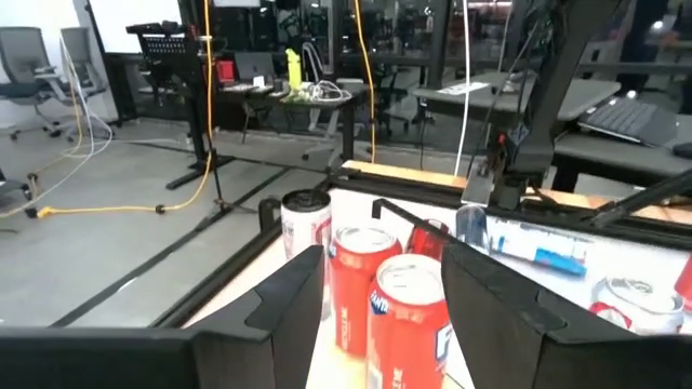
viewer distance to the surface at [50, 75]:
351 centimetres
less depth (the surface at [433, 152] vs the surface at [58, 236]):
the surface at [58, 236]
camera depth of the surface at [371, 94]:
244 centimetres
